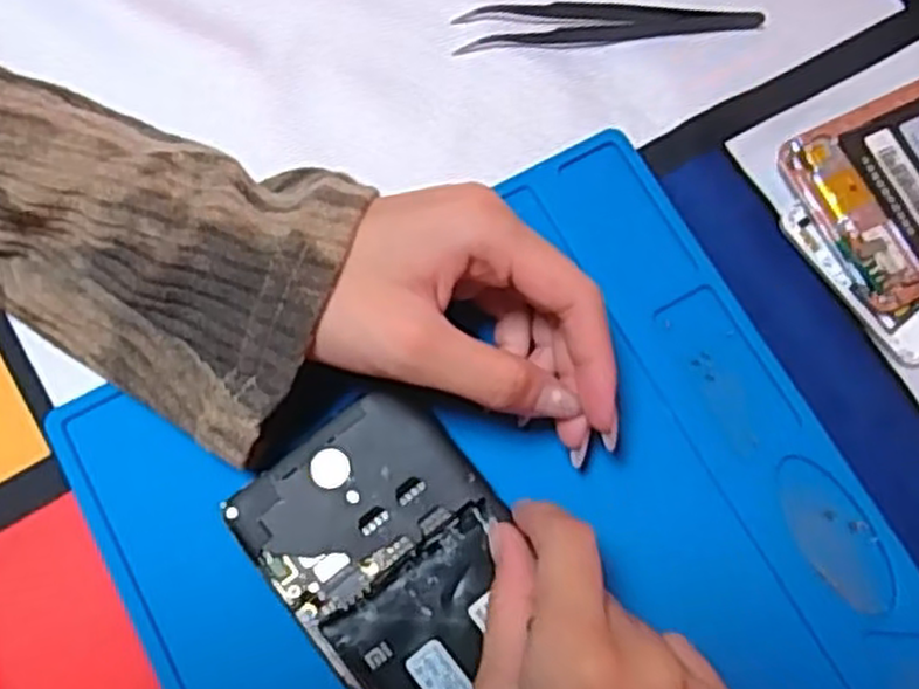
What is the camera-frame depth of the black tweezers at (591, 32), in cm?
35.2
